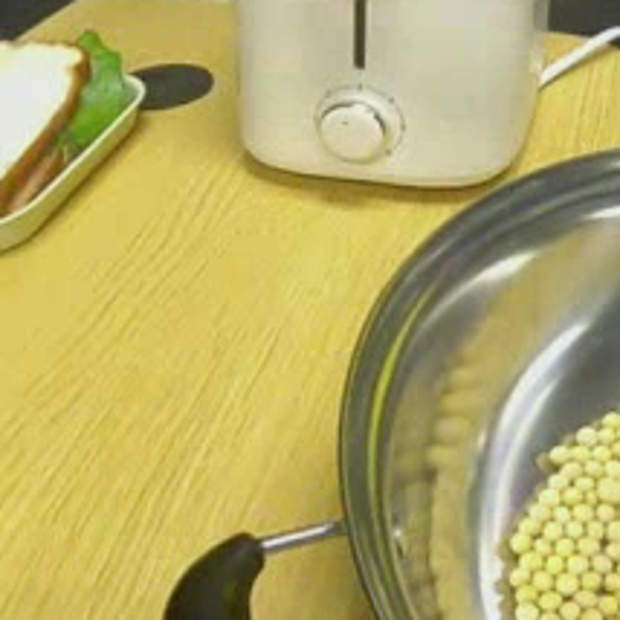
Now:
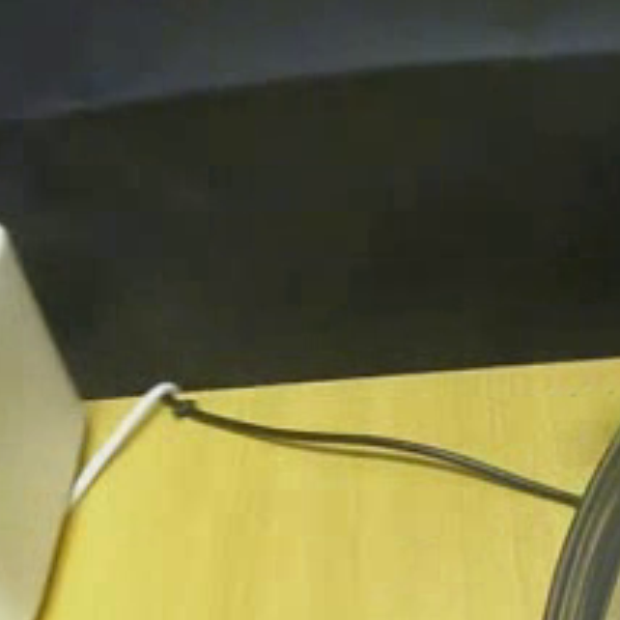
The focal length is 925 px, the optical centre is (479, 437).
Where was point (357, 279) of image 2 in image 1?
out of view
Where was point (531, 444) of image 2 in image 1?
out of view
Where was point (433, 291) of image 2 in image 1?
out of view
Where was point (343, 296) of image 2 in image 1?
out of view
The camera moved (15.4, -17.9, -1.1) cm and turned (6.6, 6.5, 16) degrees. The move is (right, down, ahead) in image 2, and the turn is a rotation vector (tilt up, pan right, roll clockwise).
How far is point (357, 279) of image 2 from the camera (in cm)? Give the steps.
In image 1: out of view, so can't triangulate
Depth ≈ 64.1 cm
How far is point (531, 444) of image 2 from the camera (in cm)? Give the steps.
In image 1: out of view, so can't triangulate
Depth ≈ 50.8 cm
